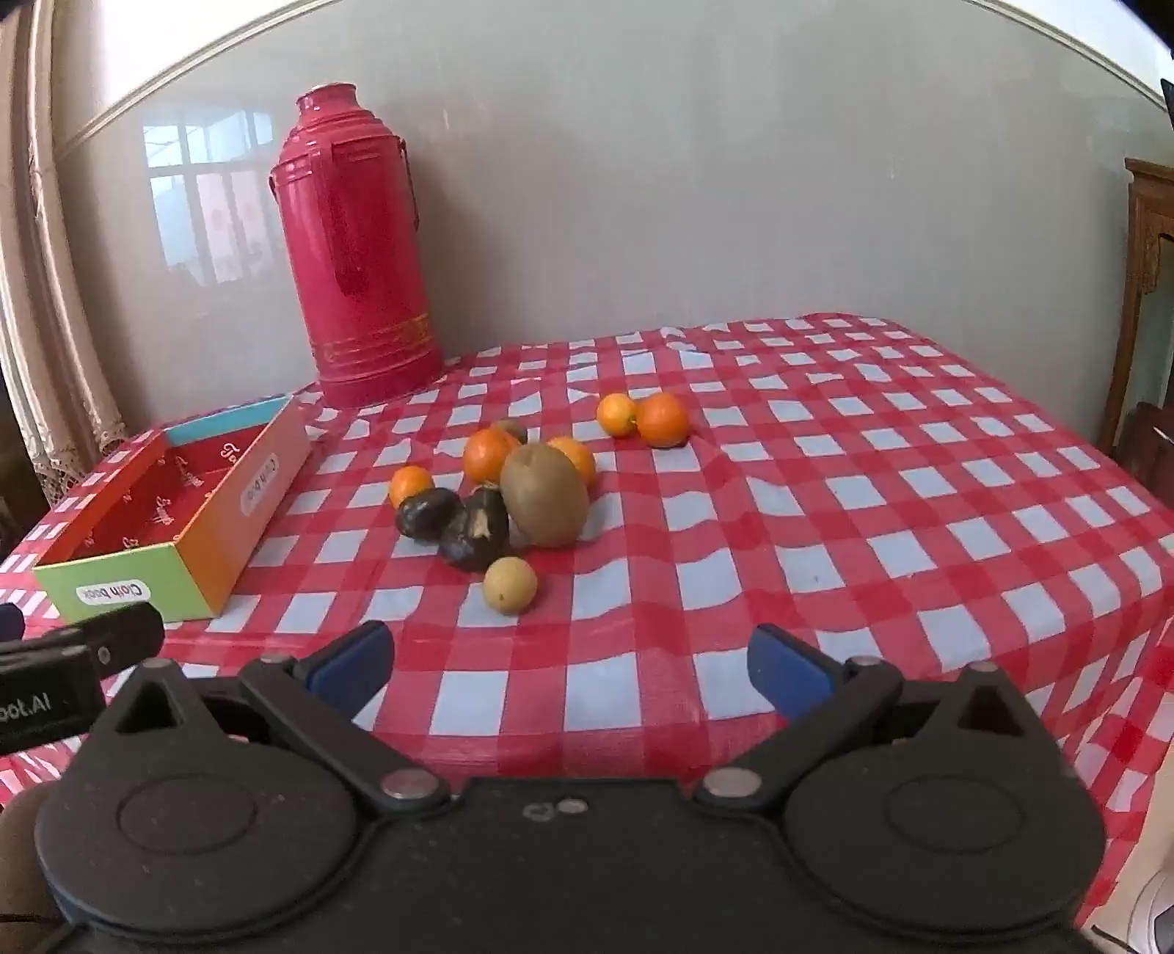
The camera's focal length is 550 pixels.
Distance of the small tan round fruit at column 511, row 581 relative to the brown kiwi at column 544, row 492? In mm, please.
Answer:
49mm
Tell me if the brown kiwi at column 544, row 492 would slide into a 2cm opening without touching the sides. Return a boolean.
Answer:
false
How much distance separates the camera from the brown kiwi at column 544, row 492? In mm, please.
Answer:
272mm
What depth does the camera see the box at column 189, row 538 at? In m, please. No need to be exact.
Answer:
0.26m
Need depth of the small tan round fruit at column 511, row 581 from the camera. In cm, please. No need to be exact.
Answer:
25cm
